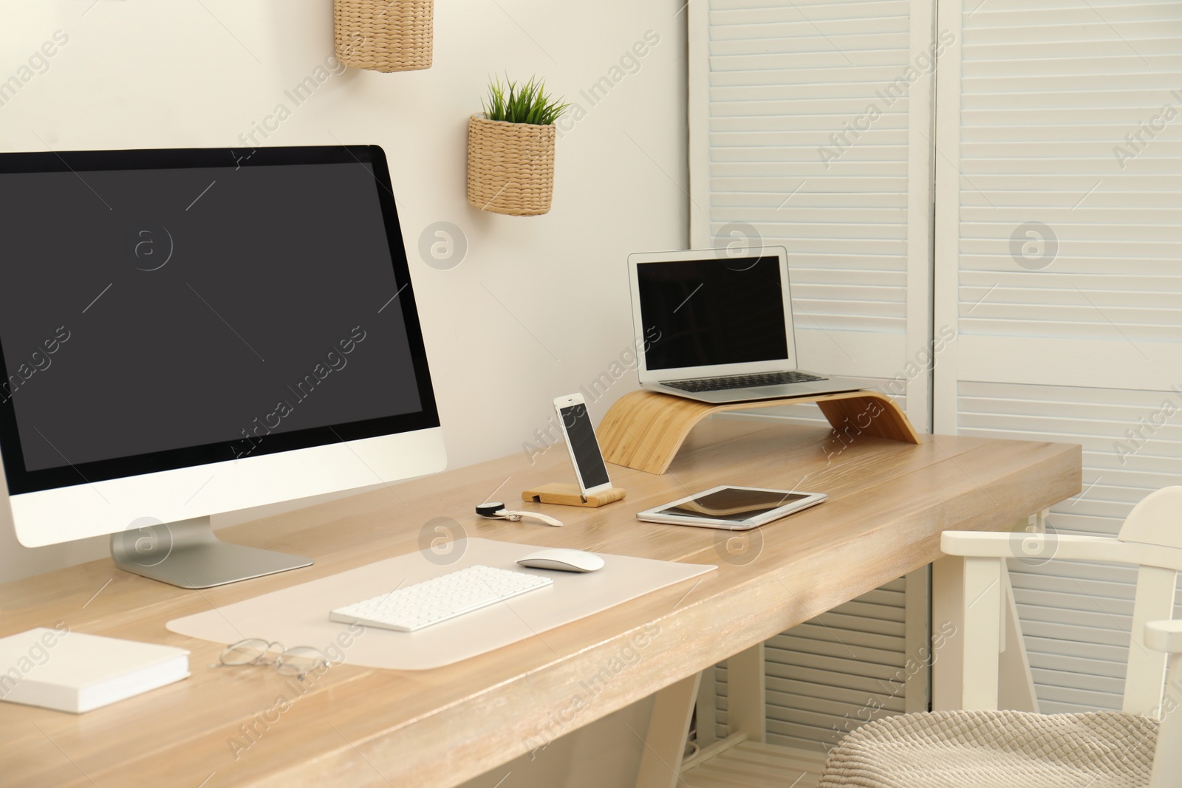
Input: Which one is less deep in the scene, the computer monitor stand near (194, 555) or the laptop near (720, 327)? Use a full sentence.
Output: Checking the computer monitor stand near (194, 555) against the laptop near (720, 327), the one with less depth is the computer monitor stand.
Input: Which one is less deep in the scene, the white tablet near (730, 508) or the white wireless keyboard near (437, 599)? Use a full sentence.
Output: Checking the white tablet near (730, 508) against the white wireless keyboard near (437, 599), the one with less depth is the white wireless keyboard.
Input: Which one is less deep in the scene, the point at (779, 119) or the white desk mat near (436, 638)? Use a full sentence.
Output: Checking the point at (779, 119) against the white desk mat near (436, 638), the one with less depth is the white desk mat near (436, 638).
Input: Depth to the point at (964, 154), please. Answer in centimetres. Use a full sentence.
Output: Looking through the camera, the point at (964, 154) is about 307.9 centimetres away.
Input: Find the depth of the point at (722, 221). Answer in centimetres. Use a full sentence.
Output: From the lens, the point at (722, 221) is about 338.5 centimetres away.
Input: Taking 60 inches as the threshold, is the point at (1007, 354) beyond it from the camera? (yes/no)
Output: yes
